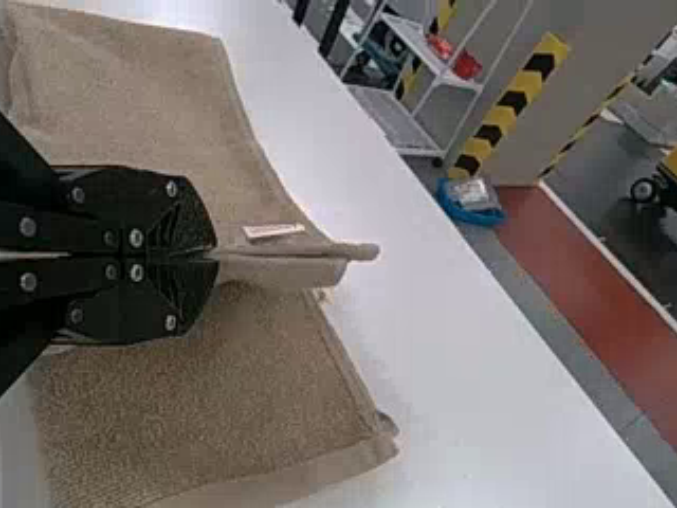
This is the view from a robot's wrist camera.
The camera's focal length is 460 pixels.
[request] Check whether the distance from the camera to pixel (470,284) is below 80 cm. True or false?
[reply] True
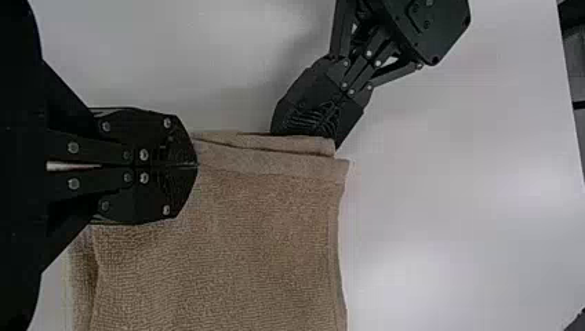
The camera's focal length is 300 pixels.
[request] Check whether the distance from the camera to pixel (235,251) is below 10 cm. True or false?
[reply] False
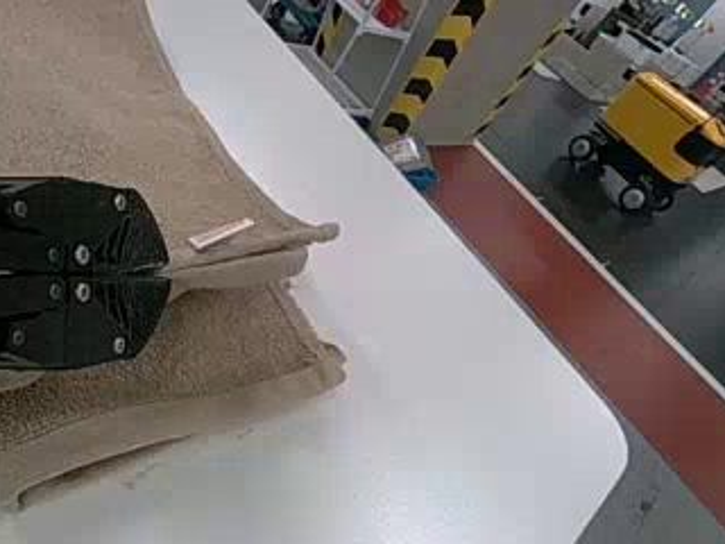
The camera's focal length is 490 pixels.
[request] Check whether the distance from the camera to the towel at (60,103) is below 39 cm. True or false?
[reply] True
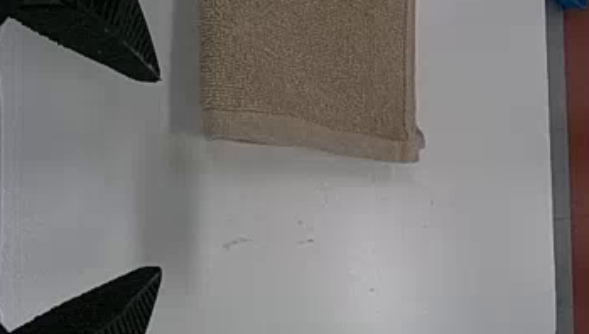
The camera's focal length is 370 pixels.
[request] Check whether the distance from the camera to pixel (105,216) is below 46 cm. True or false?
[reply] True
